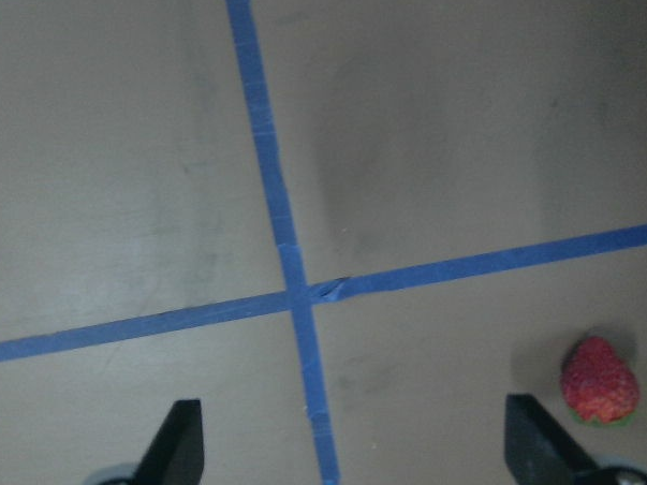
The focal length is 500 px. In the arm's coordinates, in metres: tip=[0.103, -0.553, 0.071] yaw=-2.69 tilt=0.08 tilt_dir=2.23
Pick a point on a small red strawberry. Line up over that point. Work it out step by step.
Small red strawberry: pixel (601, 391)
Spot straight below the gripper: (336, 321)
Offset right in the image ~ 0.115 m
Offset up in the image ~ -0.028 m
Image right, in the arm's axes = (cos(yaw), sin(yaw)) = (cos(-2.69), sin(-2.69)) = (-0.900, -0.436)
Image up, in the arm's axes = (-sin(yaw), cos(yaw)) = (0.436, -0.900)
Move = offset right * image right + offset up * image up = 0.115 * (-0.900, -0.436) + (-0.028) * (0.436, -0.900) = (-0.116, -0.025) m
Target = tip + move = (0.103, -0.553) + (-0.116, -0.025) = (-0.013, -0.578) m
Distance to move = sqrt((-0.116)**2 + (-0.025)**2) = 0.119 m
Already lined up (within 0.02 m)? 0.119 >= 0.02, so no
